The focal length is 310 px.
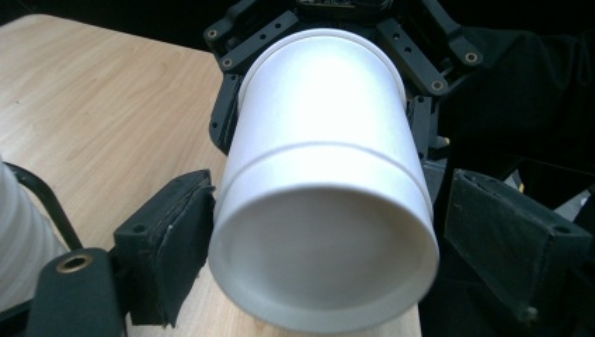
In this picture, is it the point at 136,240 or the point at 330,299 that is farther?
the point at 330,299

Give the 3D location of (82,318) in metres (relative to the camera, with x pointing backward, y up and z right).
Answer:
(-0.048, -0.024, -0.035)

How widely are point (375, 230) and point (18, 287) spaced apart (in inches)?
5.80

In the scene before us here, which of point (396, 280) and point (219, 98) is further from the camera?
point (219, 98)

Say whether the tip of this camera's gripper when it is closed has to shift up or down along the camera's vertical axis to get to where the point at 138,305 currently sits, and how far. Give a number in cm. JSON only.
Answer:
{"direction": "down", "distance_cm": 2.3}

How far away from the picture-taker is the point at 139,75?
429mm

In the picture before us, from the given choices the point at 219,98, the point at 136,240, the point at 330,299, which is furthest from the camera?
the point at 219,98

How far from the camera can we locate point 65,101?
1.195 feet

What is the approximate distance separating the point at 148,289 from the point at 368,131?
0.201ft

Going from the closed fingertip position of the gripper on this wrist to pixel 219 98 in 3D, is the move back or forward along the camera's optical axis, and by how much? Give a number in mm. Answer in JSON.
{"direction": "forward", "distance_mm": 39}

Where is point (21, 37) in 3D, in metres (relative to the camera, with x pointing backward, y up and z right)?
(-0.439, 0.190, -0.400)

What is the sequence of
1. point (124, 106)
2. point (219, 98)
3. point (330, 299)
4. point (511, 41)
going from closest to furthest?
point (330, 299), point (219, 98), point (511, 41), point (124, 106)

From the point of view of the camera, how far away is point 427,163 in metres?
0.132

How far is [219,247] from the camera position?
0.072 m

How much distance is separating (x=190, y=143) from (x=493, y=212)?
333 mm

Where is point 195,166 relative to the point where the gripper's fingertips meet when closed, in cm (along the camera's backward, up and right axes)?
(-21.8, 1.0, -12.1)

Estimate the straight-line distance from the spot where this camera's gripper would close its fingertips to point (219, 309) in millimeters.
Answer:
174

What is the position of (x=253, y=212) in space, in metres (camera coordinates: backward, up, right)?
(-0.067, -0.010, -0.010)

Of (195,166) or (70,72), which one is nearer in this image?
(195,166)

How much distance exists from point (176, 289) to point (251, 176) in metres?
0.033

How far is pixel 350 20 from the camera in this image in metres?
0.155

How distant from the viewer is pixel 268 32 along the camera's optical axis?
15.6cm

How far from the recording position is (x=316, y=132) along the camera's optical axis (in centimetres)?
7.0

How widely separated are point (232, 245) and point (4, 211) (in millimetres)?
102

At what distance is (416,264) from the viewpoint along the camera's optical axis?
74mm

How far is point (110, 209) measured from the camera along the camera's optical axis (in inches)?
10.92

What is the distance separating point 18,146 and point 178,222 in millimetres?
347
